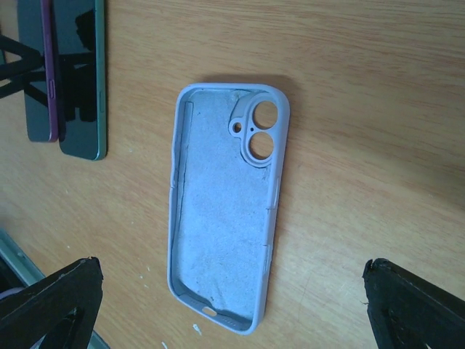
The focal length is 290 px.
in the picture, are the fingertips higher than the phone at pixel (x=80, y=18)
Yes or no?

No.

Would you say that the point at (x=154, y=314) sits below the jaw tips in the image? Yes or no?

Yes.

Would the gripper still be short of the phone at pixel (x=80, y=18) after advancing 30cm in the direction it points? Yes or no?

No.

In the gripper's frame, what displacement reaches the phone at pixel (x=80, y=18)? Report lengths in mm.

Left 128mm; up 85mm; forward 197mm.

